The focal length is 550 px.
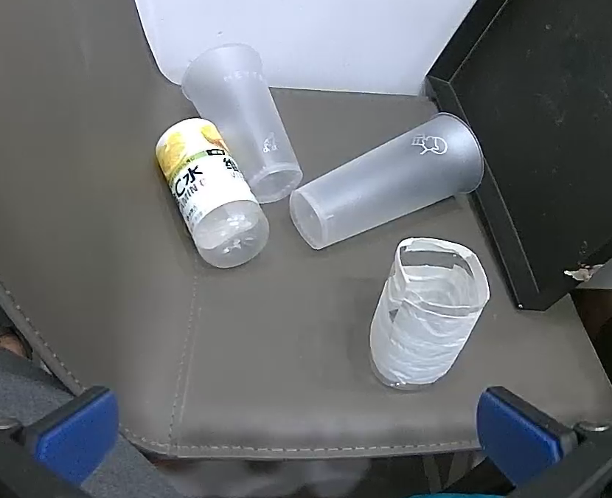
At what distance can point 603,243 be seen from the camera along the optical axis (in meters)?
0.428

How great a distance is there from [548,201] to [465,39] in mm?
251

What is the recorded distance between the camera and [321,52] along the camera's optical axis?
633 millimetres

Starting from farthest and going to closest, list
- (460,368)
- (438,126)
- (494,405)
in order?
1. (438,126)
2. (460,368)
3. (494,405)

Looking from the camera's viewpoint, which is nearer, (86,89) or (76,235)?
(76,235)

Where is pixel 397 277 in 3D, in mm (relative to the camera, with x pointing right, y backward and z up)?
(59, -353, -18)

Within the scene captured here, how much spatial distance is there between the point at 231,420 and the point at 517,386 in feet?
0.799

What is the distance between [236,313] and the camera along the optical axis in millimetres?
430

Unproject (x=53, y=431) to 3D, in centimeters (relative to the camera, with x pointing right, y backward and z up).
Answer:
(-5.3, -10.3, -3.8)

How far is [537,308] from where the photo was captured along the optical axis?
0.484m

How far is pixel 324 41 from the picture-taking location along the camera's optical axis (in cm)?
62.3

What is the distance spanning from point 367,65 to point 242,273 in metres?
0.344

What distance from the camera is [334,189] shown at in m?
0.474

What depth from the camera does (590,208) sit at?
453 mm

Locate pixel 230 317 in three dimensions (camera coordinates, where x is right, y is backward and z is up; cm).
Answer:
(-5.9, -42.6, -5.4)

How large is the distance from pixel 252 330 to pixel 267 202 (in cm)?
13.7

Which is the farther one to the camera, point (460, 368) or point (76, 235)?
point (460, 368)

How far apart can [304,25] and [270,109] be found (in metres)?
0.153

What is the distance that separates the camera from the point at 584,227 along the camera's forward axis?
457mm

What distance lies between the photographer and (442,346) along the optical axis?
362 mm

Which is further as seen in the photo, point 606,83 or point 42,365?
point 606,83

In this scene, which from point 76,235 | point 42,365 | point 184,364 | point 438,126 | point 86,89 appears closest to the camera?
point 42,365
